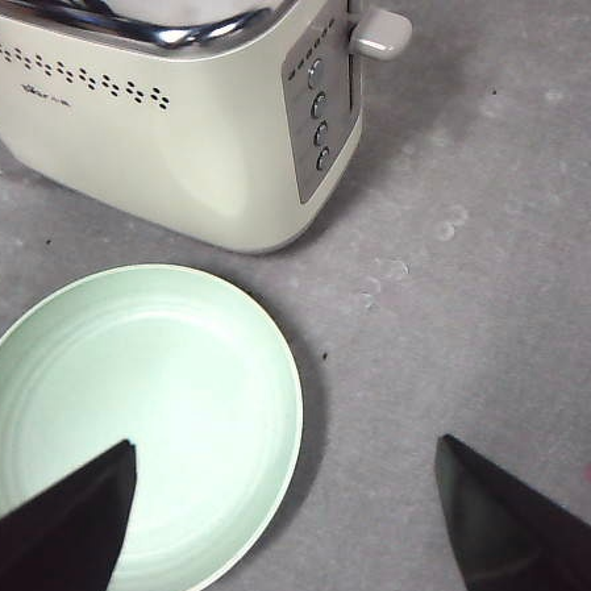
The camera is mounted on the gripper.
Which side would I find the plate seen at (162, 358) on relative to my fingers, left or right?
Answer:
Left
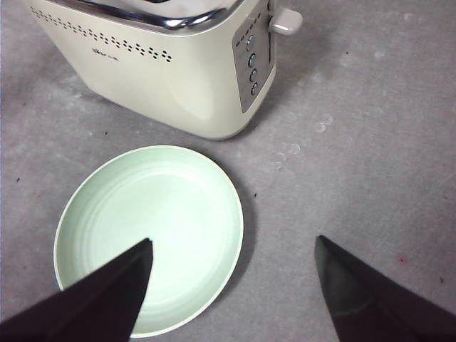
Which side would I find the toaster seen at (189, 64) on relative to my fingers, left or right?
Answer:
Left
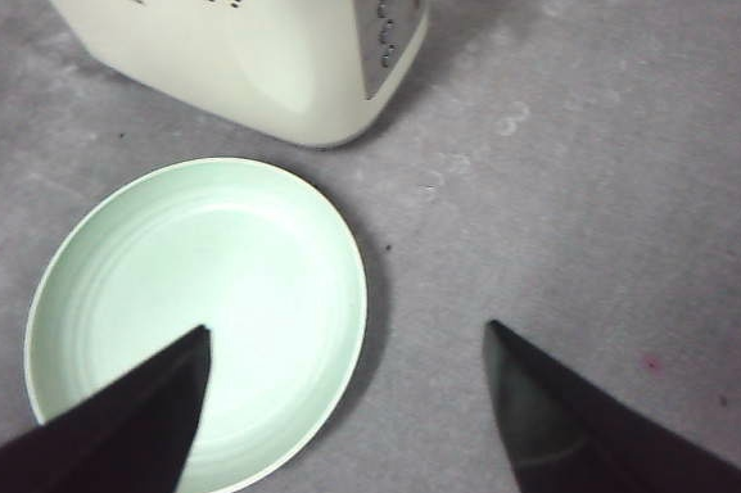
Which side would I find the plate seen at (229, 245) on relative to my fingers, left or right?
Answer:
Left
